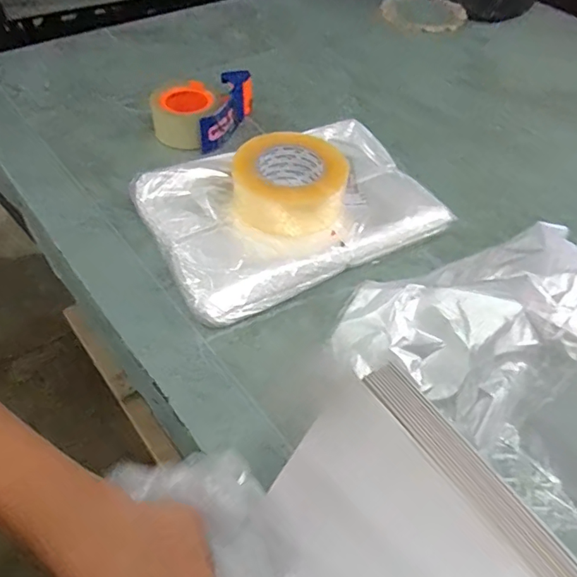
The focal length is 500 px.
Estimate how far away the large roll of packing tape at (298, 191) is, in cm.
58.9
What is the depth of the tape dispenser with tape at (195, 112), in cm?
74.1
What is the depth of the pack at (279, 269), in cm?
61.1
